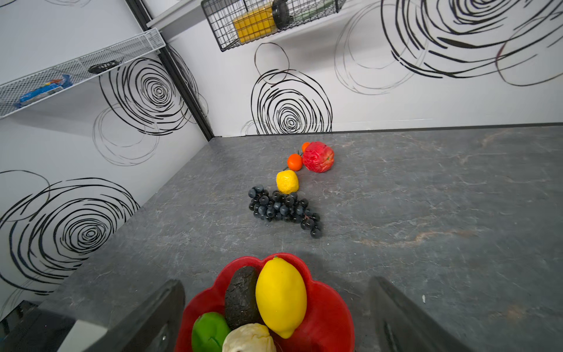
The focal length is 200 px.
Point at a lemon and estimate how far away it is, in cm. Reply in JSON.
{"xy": [280, 285], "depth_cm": 25.8}
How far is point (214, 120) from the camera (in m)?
0.907
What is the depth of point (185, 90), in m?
0.822
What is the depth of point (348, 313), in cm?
23.3
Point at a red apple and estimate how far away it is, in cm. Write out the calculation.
Pixel: (319, 153)
Endpoints: (304, 150), (332, 164)
Span in pixels = sqrt((332 - 304)**2 + (164 - 150)**2) = 31 px
True span ~ 7.4 cm
Depth = focal length * true span / span in pixels = 200 * 7.4 / 31 = 47.7 cm
